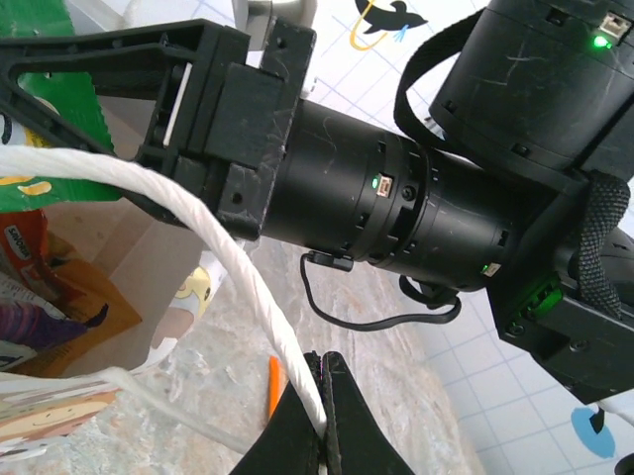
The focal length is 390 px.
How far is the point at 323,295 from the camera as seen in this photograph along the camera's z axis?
2.150 feet

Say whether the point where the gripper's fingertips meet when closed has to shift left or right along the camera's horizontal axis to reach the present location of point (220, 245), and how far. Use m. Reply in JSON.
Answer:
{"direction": "left", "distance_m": 0.020}

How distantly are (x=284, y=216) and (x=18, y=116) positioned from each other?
0.290 feet

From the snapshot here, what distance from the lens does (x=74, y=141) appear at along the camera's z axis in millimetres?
122

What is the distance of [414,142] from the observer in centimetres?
15.0

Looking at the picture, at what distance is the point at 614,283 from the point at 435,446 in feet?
1.970

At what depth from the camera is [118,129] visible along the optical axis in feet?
0.723

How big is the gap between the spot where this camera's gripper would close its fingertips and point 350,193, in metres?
0.062

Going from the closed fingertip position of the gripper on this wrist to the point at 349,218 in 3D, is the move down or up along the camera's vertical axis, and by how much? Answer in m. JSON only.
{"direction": "up", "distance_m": 0.040}

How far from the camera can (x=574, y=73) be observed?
0.109 metres

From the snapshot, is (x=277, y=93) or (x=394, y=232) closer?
(x=277, y=93)

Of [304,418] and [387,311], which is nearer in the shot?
[304,418]

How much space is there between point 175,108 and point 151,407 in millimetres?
332

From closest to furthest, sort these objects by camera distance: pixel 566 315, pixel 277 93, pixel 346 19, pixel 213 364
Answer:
pixel 277 93
pixel 566 315
pixel 213 364
pixel 346 19

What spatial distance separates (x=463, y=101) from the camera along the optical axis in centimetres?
12.8

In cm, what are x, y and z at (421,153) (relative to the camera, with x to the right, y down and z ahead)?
(3.9, -3.2, 14.5)

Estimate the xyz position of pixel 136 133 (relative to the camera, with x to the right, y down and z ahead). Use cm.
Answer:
(-10.5, -6.2, 22.5)

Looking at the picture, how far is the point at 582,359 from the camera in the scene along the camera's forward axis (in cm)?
14.3

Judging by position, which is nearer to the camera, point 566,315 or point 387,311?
point 566,315

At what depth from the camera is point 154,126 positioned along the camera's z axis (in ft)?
0.391

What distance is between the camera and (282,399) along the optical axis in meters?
0.070

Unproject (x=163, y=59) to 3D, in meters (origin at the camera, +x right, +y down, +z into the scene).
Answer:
(-0.048, -0.057, 0.123)

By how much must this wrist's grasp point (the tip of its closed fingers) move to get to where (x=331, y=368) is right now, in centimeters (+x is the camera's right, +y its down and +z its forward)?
(0.2, -0.6, -1.4)

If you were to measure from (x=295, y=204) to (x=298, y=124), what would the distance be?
1.06 inches

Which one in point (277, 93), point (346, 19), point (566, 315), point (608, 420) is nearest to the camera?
point (277, 93)

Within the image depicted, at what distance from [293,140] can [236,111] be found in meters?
0.026

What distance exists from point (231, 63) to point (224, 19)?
1.565 feet
